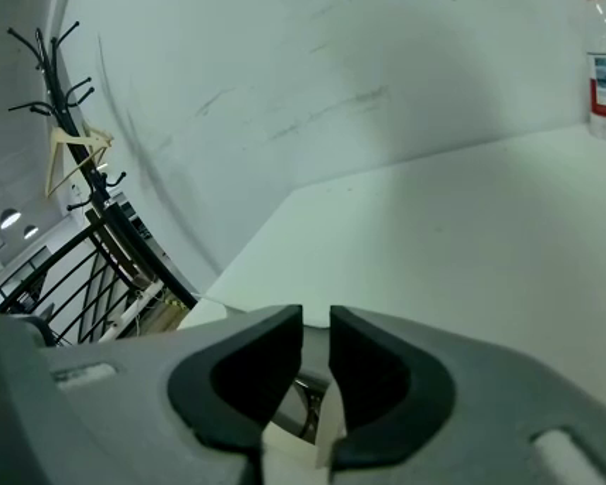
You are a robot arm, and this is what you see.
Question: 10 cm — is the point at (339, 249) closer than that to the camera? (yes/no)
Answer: no

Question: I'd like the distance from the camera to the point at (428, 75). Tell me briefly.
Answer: 25.0 cm, roughly.

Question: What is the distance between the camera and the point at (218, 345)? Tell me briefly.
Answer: The depth is 7.2 cm.

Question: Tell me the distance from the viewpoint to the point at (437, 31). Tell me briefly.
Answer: 19.6 cm, roughly.

